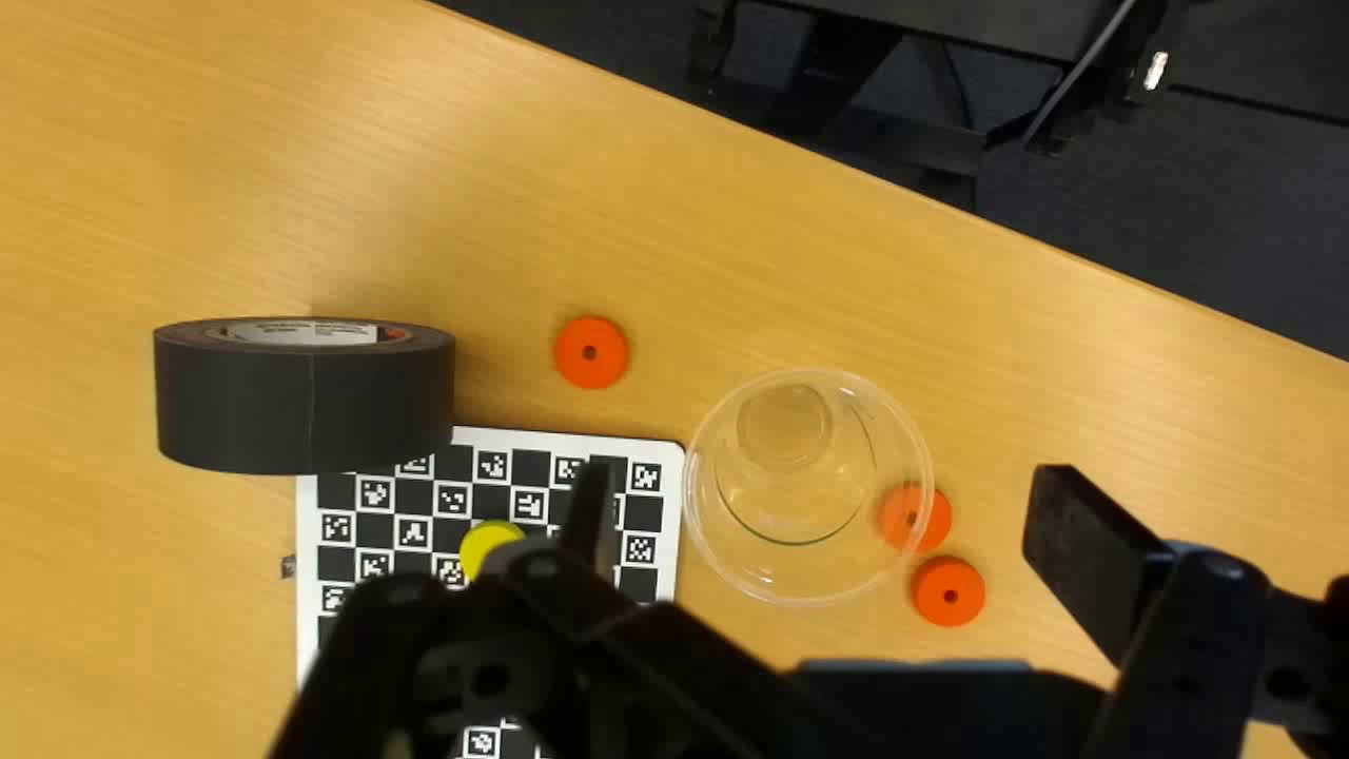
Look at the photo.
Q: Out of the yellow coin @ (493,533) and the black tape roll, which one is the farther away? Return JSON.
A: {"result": "yellow coin"}
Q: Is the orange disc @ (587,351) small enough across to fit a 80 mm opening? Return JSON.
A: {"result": true}
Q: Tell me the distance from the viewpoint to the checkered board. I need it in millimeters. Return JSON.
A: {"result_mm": 405}
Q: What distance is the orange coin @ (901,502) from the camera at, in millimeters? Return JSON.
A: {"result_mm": 397}
